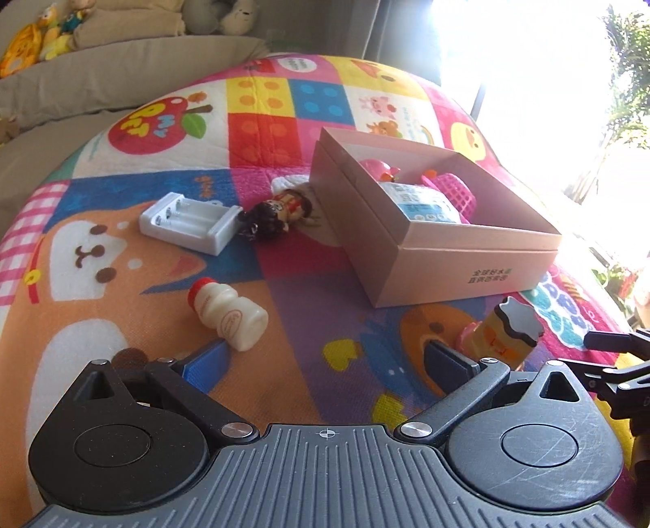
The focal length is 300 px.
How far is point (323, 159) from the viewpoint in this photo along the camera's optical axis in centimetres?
29.0

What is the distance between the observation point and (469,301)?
0.23m

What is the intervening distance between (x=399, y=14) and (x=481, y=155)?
0.71 m

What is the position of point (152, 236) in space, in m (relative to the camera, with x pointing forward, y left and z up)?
(0.213, 0.137, 0.026)

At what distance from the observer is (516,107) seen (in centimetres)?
194.8

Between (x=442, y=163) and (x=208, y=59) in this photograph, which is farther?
(x=208, y=59)

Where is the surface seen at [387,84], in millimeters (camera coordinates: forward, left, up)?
(507, -120, 360)

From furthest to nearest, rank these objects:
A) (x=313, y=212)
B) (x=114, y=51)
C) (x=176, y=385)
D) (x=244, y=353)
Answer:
1. (x=114, y=51)
2. (x=313, y=212)
3. (x=244, y=353)
4. (x=176, y=385)

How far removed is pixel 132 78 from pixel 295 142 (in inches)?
35.73

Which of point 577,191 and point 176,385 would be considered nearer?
point 176,385

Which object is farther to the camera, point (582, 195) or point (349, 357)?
point (582, 195)

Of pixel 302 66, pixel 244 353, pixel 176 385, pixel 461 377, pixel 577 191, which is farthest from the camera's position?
pixel 577 191

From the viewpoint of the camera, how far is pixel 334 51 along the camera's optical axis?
2.624 ft

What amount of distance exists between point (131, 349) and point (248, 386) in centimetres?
7.0

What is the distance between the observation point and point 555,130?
1.61 metres

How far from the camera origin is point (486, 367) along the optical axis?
9.1 cm

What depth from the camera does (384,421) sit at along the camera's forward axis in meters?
0.14

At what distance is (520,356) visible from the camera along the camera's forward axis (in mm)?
152

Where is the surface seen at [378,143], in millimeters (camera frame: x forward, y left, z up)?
(328, -60, 145)

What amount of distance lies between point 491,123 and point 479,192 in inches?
103.95

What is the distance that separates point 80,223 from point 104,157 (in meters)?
0.12

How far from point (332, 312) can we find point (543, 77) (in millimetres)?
2684

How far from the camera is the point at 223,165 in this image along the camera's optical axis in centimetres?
33.6
